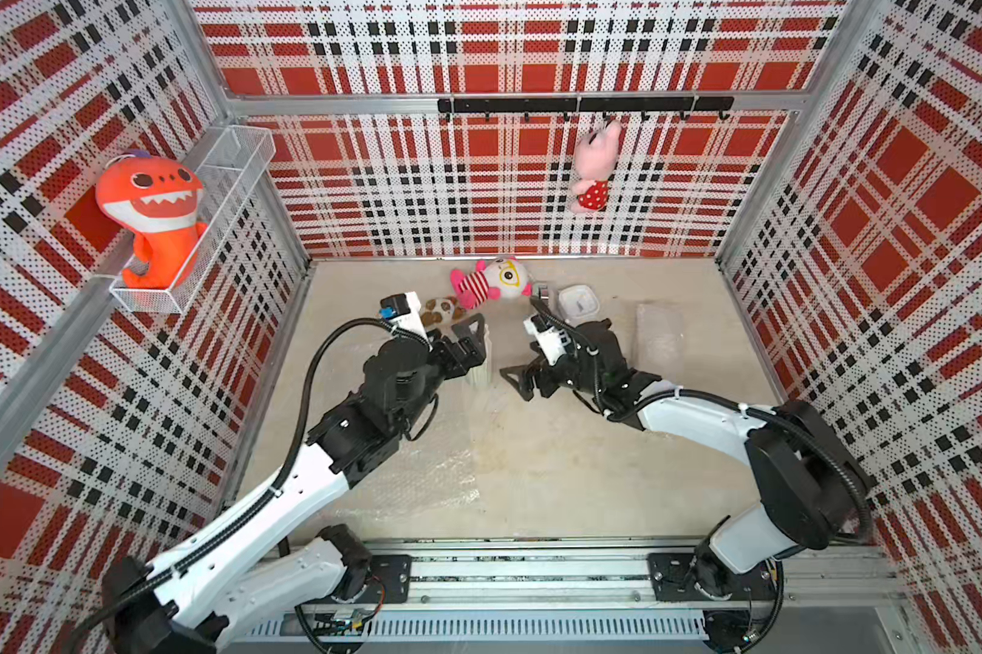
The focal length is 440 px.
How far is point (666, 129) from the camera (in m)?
0.988
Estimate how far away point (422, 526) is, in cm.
81.3
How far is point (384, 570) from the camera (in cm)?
75.4
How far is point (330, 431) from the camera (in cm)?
51.3
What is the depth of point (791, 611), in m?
0.723
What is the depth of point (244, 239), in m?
1.015
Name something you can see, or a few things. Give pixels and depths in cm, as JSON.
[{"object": "pink pig plush toy", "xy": [596, 154], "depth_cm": 92.6}]
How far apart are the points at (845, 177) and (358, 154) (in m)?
1.006
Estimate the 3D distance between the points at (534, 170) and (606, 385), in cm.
60.2
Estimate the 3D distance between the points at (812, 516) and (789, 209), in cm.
79.1
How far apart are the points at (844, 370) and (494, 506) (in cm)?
71.6
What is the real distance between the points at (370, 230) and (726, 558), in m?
1.054
